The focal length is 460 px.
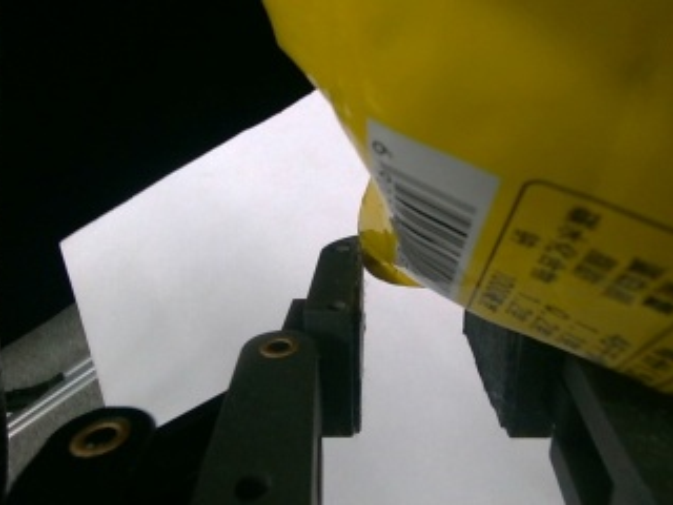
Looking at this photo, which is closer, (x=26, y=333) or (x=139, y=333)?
(x=139, y=333)

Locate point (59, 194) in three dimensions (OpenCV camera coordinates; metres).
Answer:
(-0.585, -0.123, 1.025)

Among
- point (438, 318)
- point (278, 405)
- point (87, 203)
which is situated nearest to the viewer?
point (278, 405)

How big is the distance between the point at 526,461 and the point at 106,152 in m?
1.023

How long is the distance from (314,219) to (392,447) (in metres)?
0.166

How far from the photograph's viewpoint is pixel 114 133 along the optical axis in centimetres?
96.7

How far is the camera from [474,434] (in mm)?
194

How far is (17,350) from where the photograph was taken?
55.52 inches

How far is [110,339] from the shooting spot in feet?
1.036

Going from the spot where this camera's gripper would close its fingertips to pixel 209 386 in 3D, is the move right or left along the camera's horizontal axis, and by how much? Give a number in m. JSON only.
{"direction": "left", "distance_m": 0.089}

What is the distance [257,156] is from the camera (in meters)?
0.399

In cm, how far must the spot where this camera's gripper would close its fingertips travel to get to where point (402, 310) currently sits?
14.0

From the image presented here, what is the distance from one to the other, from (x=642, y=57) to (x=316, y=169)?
33.3 cm

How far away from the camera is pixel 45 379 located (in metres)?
1.309

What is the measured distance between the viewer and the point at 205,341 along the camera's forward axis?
28.3cm

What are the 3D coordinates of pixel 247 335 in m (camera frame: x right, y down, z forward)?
(-0.052, 0.049, 0.274)

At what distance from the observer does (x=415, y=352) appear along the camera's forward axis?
0.229m

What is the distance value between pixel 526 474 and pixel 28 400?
1471mm

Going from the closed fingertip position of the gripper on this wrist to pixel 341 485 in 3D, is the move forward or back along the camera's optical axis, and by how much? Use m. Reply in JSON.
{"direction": "forward", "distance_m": 0.089}

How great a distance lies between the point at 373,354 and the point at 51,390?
1.355 m

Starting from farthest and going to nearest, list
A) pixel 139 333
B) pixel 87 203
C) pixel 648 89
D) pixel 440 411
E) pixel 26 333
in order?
pixel 26 333
pixel 87 203
pixel 139 333
pixel 440 411
pixel 648 89

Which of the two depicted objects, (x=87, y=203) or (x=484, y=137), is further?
(x=87, y=203)

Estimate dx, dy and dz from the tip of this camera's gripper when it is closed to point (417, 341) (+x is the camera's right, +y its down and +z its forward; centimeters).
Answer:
(2.2, 3.7, 12.1)

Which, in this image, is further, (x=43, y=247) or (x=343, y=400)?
(x=43, y=247)

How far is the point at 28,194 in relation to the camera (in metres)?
1.007

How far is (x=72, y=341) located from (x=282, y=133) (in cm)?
122.9

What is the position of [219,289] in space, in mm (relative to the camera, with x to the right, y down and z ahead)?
(-76, 24, 308)
